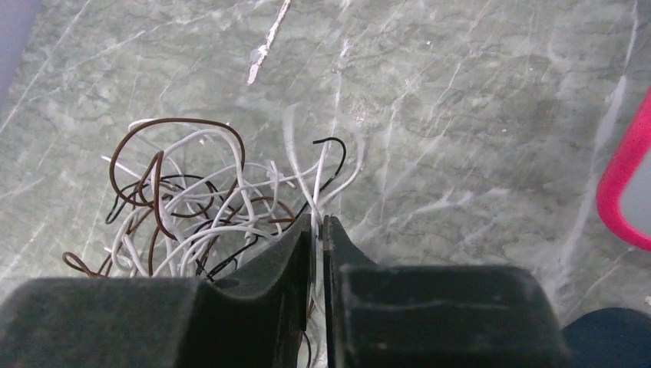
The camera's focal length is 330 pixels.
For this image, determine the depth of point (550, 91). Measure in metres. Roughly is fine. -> Around 0.15 m.
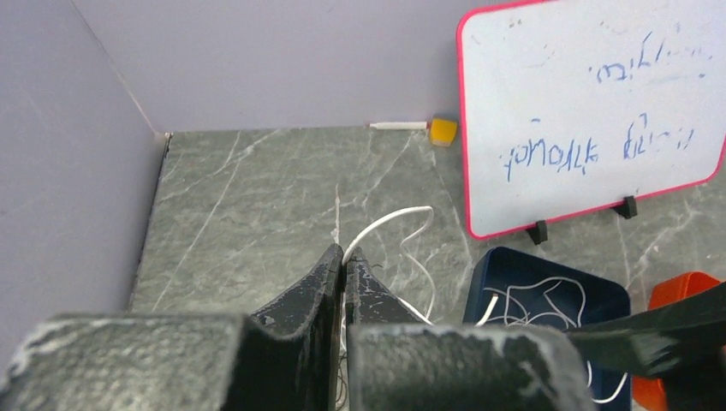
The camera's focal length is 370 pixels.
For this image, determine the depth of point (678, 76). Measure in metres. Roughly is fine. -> Around 0.49 m.
